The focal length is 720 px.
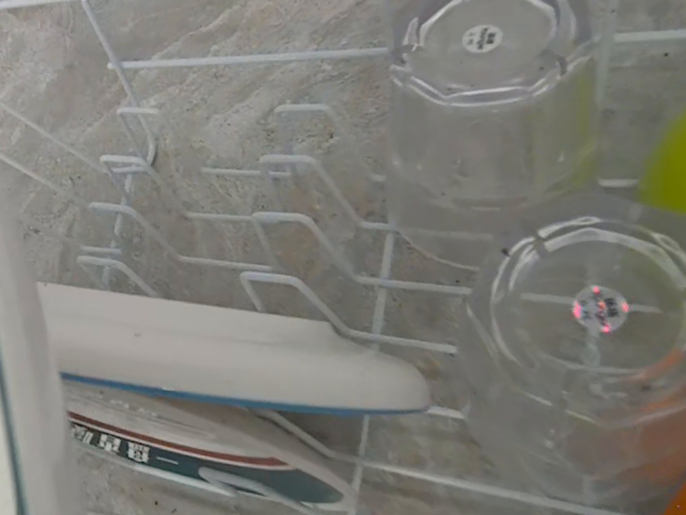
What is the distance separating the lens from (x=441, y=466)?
1.143 ft

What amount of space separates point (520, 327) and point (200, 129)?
24.8cm

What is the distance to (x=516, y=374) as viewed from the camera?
0.806 feet

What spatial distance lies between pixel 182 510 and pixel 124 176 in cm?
19.3

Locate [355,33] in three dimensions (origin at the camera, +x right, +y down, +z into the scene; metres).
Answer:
(0.003, -0.121, 0.440)

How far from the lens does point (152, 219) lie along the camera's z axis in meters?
0.42

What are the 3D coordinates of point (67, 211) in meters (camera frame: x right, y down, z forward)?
(-0.175, -0.027, 0.435)

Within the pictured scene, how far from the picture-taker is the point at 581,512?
1.024 feet

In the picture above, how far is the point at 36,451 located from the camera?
74 millimetres

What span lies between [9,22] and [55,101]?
0.10 metres

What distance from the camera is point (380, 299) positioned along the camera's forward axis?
374 millimetres

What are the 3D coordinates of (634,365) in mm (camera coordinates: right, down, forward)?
(74, 28, 242)

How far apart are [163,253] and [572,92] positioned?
22.3 cm

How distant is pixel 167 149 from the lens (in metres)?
0.44

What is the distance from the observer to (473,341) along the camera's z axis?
0.26 metres

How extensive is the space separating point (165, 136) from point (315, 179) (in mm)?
102

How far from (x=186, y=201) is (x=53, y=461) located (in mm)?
354

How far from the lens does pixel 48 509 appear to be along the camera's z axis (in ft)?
0.24
